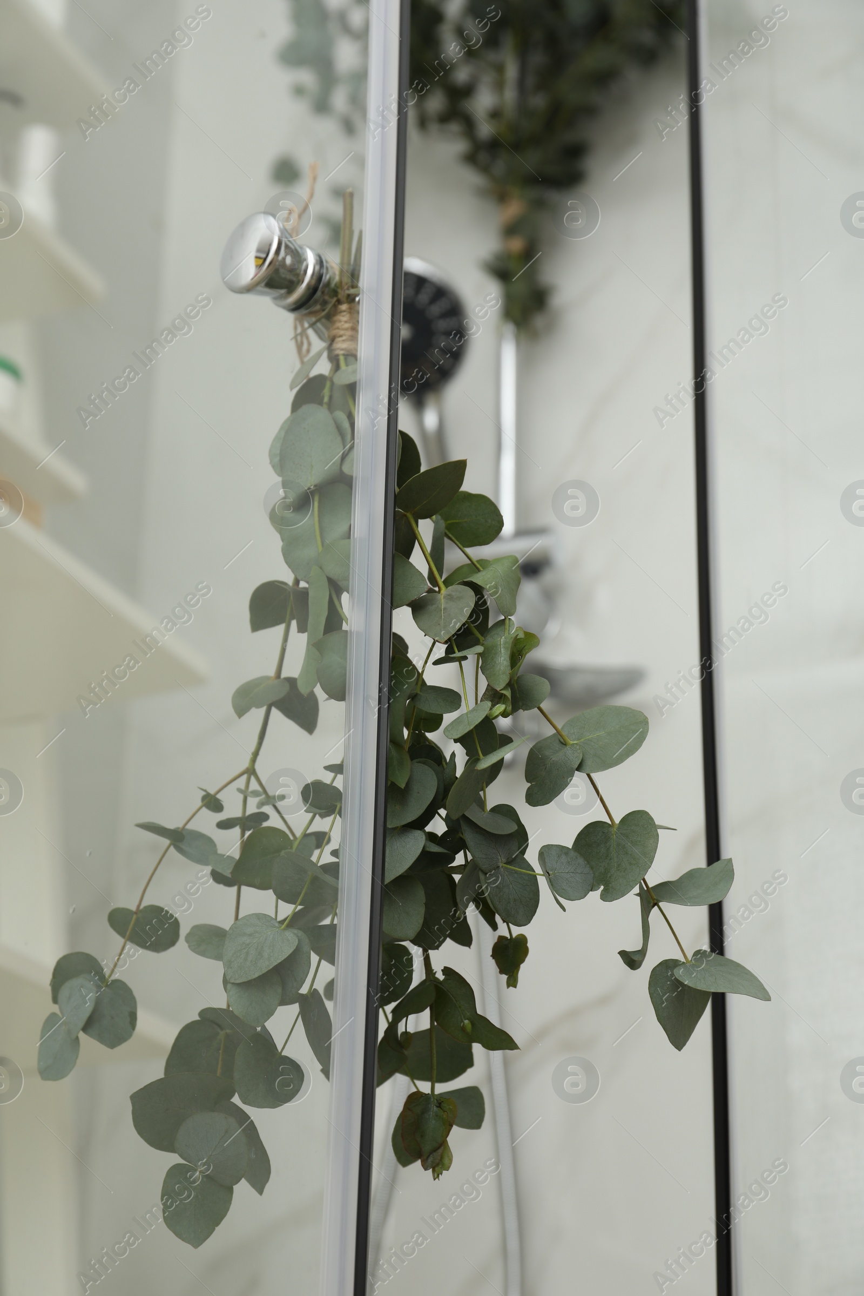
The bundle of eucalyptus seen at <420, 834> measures 0.33 m across.
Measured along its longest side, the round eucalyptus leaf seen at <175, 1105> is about 0.05 m.
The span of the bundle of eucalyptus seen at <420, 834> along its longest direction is 0.53 m.
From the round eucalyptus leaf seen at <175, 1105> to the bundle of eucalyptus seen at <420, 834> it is 0.18 m.
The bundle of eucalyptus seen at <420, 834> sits 0.72 m from the camera.
